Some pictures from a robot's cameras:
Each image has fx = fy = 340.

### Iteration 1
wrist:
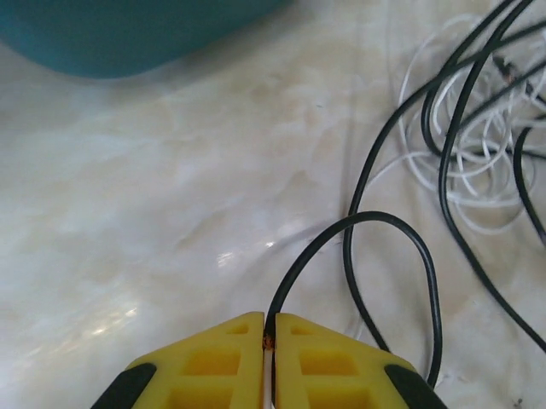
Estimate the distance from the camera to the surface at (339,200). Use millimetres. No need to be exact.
141 mm
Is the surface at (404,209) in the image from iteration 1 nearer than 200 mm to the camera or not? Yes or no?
yes
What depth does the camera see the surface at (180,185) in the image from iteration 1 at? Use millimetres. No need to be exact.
125 mm

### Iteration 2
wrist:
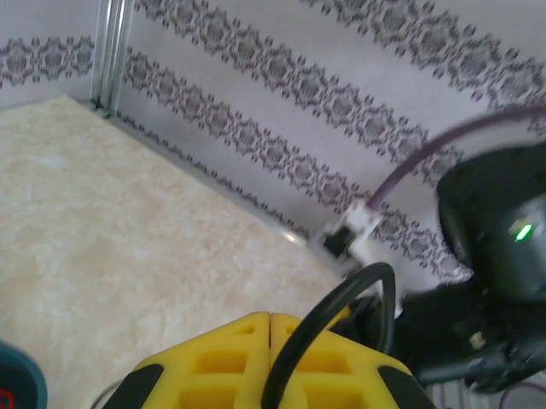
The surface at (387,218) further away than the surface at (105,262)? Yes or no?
yes
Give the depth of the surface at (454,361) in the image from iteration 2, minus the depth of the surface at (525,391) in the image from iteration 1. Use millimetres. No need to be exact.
46 mm
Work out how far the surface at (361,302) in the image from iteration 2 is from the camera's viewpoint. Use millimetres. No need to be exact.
233 mm
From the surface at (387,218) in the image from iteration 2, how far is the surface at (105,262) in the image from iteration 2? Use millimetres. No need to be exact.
438 mm
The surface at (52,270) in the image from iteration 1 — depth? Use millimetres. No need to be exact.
109 mm
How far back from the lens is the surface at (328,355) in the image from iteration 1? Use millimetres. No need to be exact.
72 mm
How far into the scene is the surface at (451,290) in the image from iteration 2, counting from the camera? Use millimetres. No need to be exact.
210 mm
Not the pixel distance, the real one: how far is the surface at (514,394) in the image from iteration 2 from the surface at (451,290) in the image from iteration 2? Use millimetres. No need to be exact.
461 mm
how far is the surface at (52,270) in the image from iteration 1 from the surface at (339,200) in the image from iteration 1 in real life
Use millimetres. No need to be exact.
108 mm
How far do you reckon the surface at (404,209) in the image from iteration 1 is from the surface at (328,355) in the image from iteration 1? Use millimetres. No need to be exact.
95 mm
